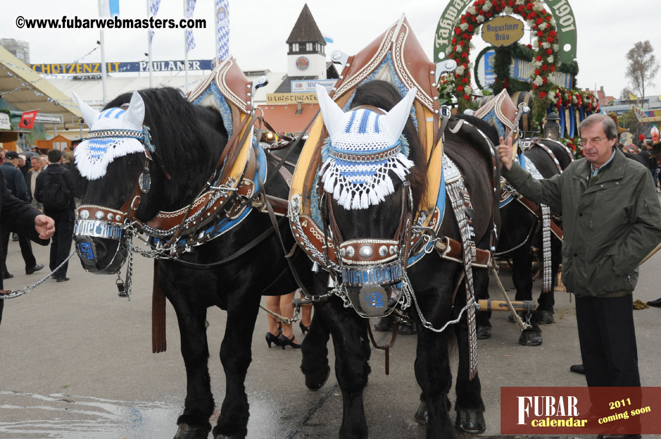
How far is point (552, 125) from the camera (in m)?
7.852
